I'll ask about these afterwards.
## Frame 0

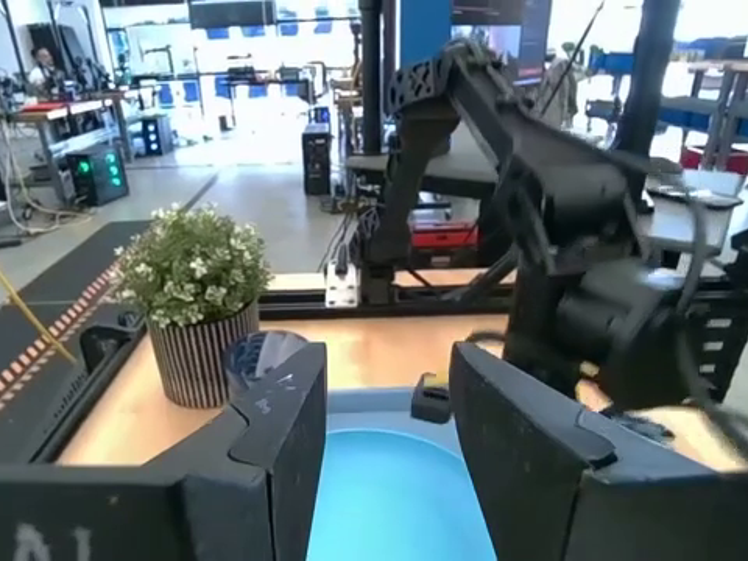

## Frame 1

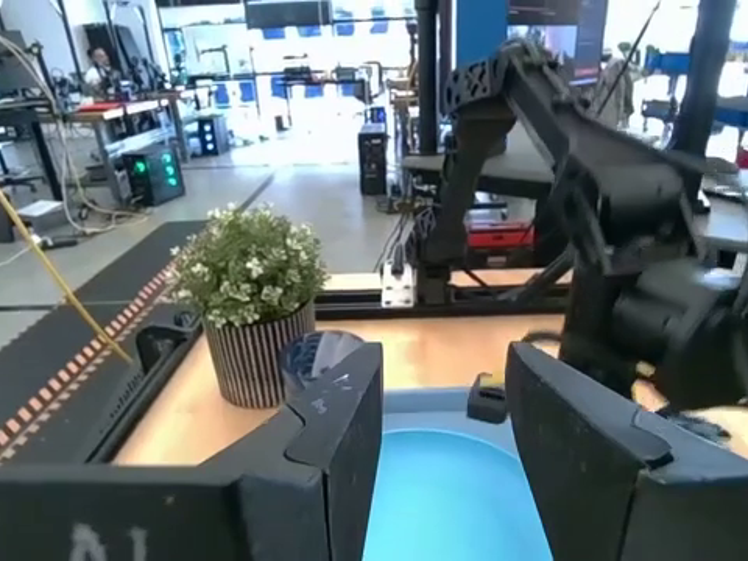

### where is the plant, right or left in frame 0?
Left.

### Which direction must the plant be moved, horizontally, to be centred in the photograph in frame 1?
Right.

